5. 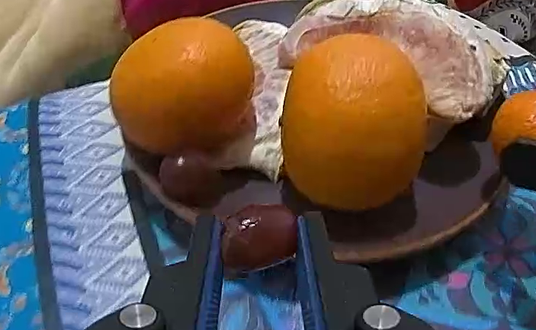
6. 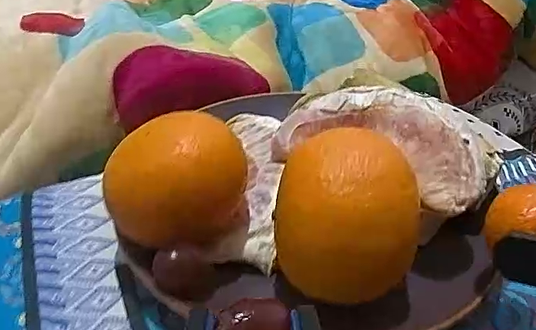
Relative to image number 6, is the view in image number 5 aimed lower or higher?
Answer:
lower
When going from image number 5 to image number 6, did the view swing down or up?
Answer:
up
